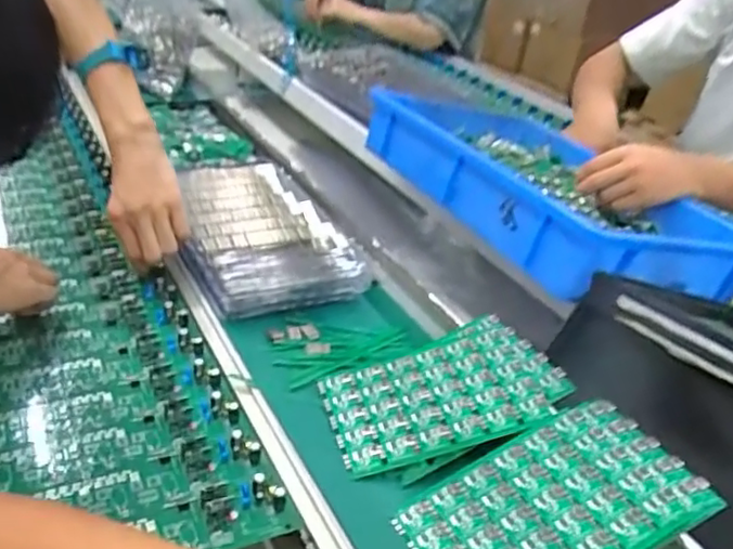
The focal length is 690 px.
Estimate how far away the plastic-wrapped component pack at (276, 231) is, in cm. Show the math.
Edge pixels: (179, 254), (362, 254)
Real size: about 20.7 cm
Size in pixels = 362 - 179 = 183 px
Depth = focal length * real size / size in pixels = 690 * 20.7 / 183 = 78.0 cm
